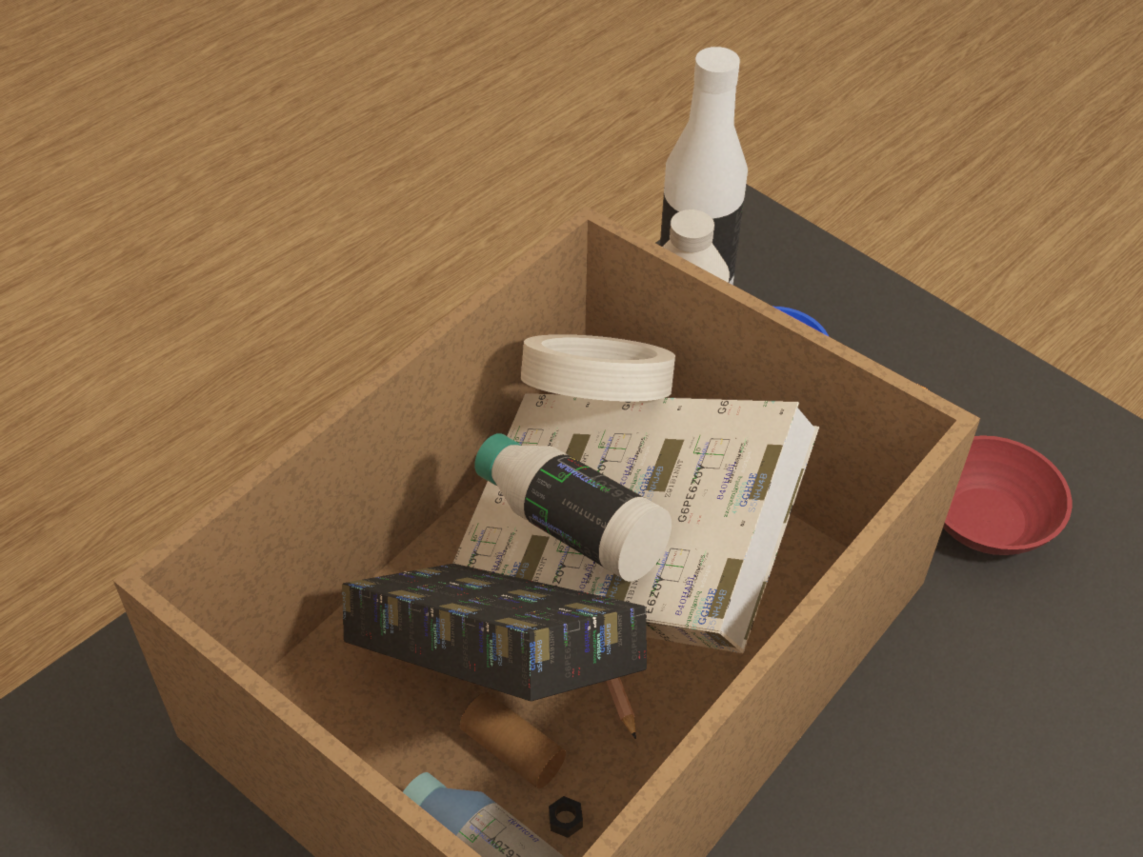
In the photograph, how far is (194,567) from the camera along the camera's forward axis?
786 millimetres

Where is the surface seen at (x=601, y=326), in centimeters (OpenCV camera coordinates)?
(2.1, -7.3, 100.8)

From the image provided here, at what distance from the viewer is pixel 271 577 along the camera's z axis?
2.803 feet

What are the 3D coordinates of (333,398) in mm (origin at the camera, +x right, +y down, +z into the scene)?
(-385, -49, 2281)

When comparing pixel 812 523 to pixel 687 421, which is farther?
pixel 812 523

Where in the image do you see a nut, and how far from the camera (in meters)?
(566, 807), 0.841 meters

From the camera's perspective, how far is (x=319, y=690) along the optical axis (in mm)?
897

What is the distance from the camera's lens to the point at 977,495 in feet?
3.297

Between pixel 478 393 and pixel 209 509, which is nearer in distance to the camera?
pixel 209 509

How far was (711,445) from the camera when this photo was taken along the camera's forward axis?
0.854 metres

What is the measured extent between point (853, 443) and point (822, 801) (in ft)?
0.736

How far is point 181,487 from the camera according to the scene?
215.8 cm

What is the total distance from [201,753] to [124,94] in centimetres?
223.4

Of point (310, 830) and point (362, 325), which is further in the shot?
point (362, 325)

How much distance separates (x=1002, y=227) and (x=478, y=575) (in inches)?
76.58

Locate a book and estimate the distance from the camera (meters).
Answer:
[687, 471], 0.854 meters

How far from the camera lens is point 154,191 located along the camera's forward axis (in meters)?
2.615

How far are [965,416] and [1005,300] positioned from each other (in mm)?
1709

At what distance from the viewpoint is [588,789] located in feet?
2.802
